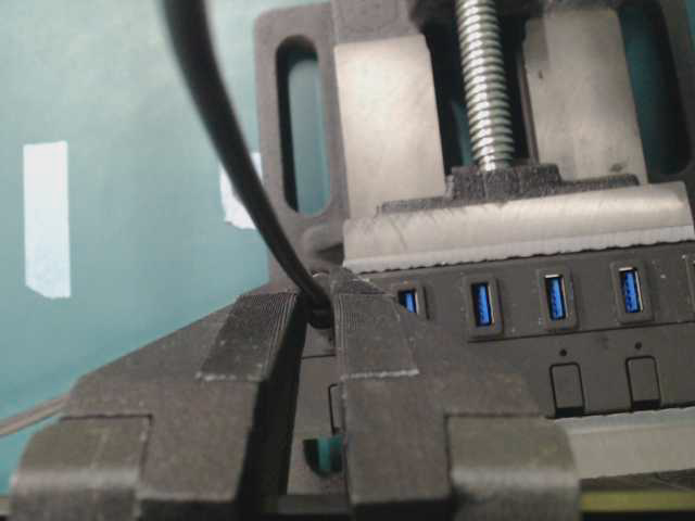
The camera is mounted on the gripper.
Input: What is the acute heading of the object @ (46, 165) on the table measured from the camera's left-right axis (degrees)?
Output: Around 86 degrees.
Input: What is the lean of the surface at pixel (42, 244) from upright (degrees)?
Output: Around 90 degrees.
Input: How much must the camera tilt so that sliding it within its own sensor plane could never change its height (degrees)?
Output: Around 12 degrees.
